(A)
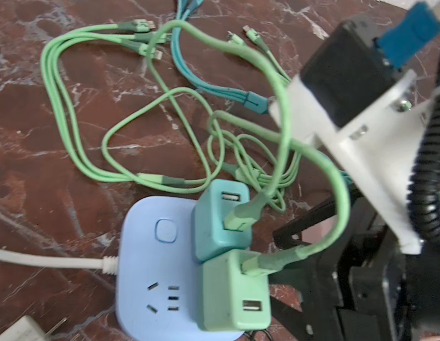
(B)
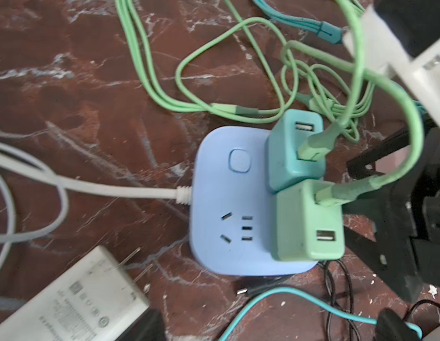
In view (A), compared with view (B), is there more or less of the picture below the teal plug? less
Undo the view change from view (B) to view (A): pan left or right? left
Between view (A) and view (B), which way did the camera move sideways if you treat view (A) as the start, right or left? left
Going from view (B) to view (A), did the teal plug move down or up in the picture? down
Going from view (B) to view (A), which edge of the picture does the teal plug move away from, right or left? right
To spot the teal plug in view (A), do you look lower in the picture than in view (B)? yes
